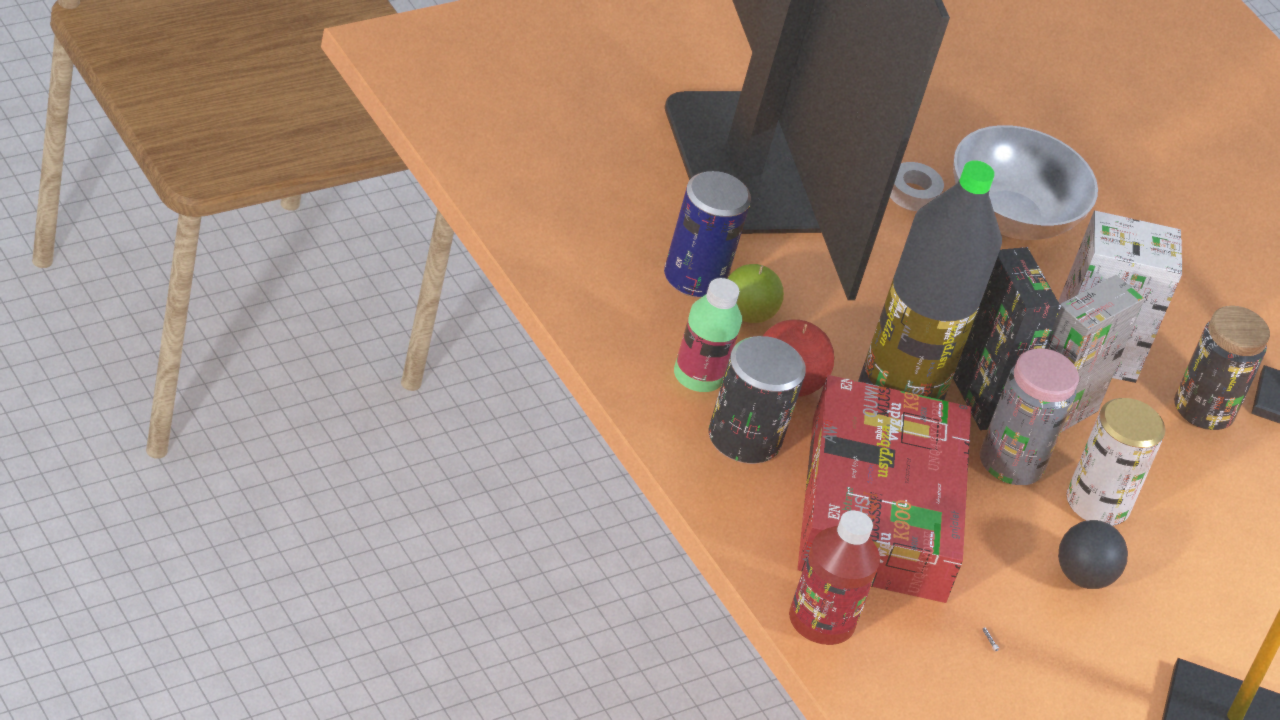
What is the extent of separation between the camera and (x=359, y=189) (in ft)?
15.90

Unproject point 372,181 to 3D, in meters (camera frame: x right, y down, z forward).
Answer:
(-0.389, -0.259, 4.865)

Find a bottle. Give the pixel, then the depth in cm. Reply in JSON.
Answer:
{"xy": [936, 289], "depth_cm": 321.2}

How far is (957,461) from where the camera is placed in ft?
10.63

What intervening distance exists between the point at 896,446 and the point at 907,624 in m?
0.18

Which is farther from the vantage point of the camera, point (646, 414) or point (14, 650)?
point (14, 650)

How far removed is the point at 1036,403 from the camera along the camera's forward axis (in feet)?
10.63

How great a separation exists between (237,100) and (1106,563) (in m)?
1.50

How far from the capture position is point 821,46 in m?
3.39

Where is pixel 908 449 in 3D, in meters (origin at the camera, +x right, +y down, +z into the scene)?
(0.259, 0.086, 3.237)

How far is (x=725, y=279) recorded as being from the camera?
3.27 metres

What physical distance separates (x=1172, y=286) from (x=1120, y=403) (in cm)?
17.7

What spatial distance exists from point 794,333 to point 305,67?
120.1 centimetres

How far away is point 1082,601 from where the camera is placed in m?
3.23

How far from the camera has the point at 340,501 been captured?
4405 mm

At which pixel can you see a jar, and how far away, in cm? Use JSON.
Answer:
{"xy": [1029, 417], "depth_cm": 325.0}

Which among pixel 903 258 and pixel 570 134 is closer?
pixel 903 258

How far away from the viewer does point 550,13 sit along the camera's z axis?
3709 mm
